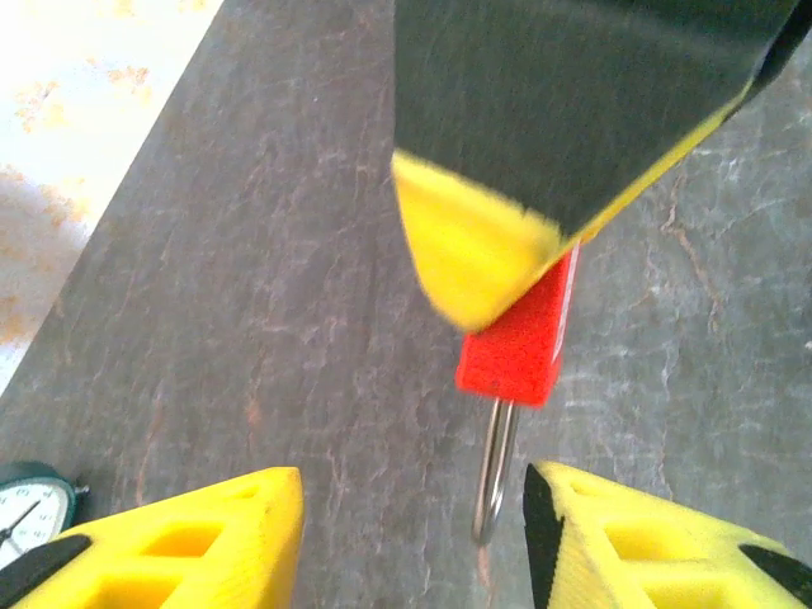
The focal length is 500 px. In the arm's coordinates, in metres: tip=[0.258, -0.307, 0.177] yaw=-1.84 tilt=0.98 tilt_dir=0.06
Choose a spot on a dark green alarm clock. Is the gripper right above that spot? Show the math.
Dark green alarm clock: at (38, 500)
Spot straight below the gripper: (569, 525)
Offset right in the picture: about -0.364 m
Offset up in the picture: about 0.022 m
Picture right, in the arm's axes = (cos(yaw), sin(yaw)) = (cos(-1.84), sin(-1.84)) = (-0.266, -0.964)
Picture up, in the arm's axes = (-sin(yaw), cos(yaw)) = (0.964, -0.266)
Move = offset right * picture right + offset up * picture up = -0.364 * (-0.266, -0.964) + 0.022 * (0.964, -0.266) = (0.118, 0.345) m
Target = tip + move = (0.258, -0.307) + (0.118, 0.345) = (0.376, 0.038) m
Distance to move = sqrt(0.118^2 + 0.345^2) = 0.365 m
Lined up (within 0.02 m)? 0.365 >= 0.02, so no
